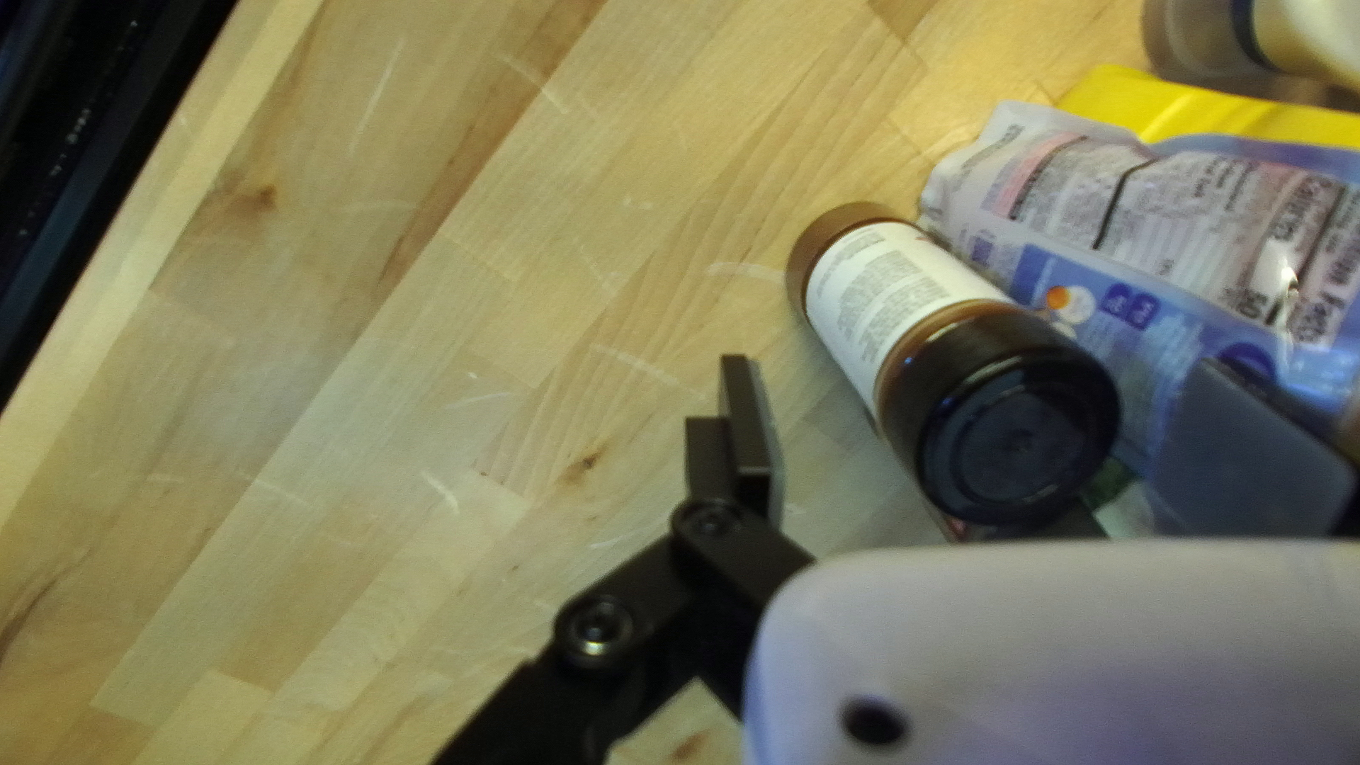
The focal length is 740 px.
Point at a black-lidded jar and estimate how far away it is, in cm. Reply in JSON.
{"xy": [989, 397], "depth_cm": 14.8}
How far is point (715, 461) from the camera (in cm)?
14.0
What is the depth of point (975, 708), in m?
0.071
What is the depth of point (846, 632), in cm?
8.2
